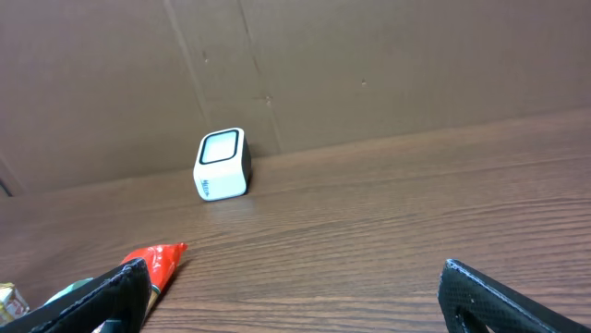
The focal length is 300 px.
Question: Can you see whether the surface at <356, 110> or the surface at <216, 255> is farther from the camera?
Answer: The surface at <356, 110>.

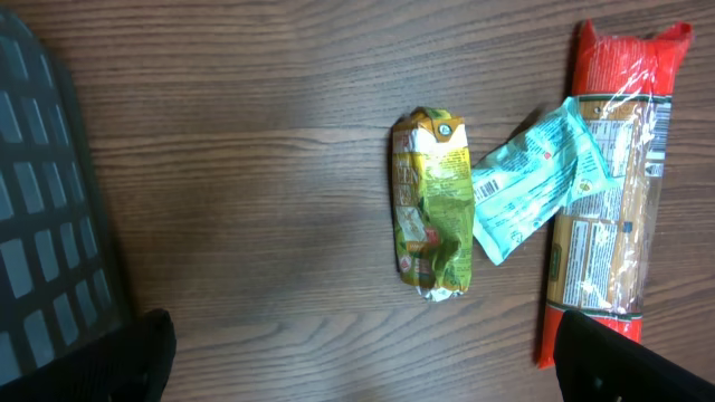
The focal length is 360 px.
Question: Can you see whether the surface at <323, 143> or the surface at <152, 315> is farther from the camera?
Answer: The surface at <323, 143>.

